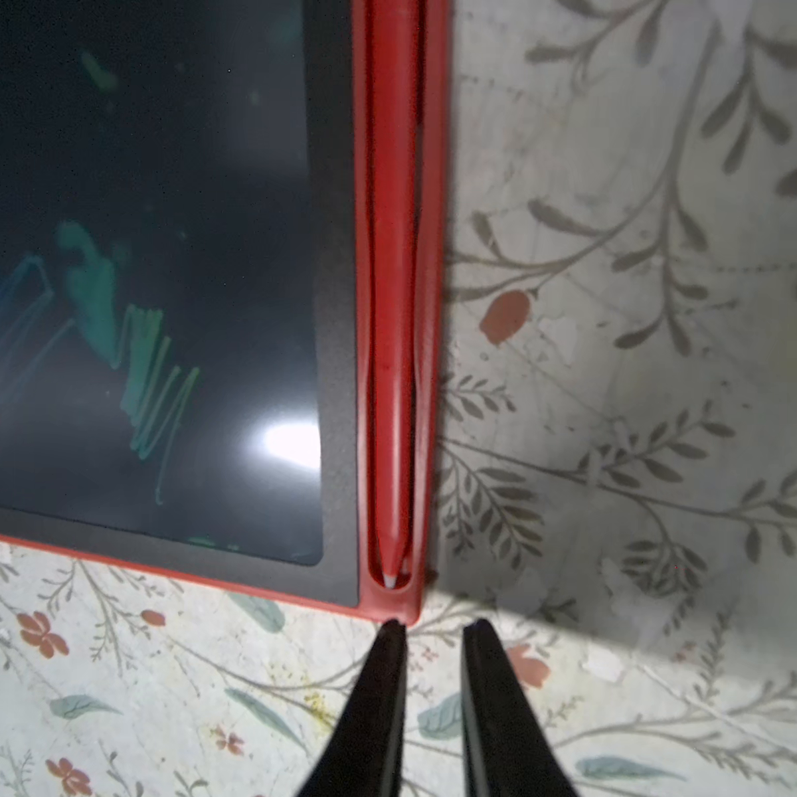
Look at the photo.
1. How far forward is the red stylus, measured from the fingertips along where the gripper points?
24 mm or so.
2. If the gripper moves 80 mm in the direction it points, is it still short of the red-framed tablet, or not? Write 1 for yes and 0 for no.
0
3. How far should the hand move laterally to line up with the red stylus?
My estimate is 9 mm to the left.
